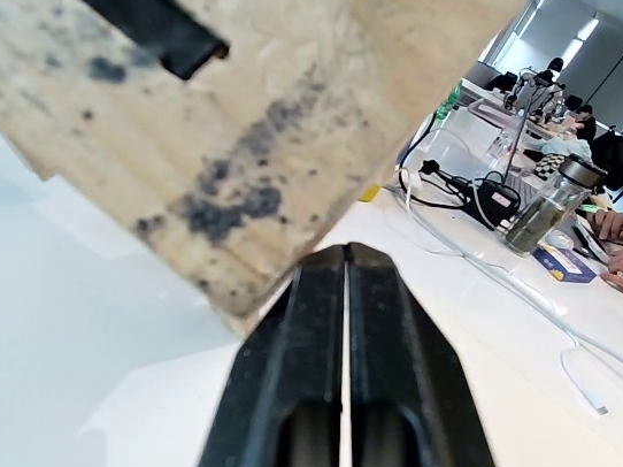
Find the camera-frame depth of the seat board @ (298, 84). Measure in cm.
About 8.5 cm

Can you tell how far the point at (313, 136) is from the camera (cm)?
About 8.4 cm

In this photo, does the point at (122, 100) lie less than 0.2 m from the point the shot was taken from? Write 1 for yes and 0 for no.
1

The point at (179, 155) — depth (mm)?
About 84 mm

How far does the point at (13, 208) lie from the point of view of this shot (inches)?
About 11.3 in

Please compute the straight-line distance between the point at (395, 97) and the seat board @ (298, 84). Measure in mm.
About 24 mm

